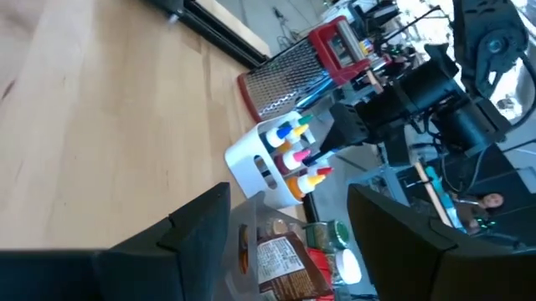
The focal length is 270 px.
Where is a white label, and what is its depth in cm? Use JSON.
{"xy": [278, 259], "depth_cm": 30.7}
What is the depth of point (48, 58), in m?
0.293
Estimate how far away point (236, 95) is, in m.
0.565
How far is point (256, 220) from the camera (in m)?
0.335
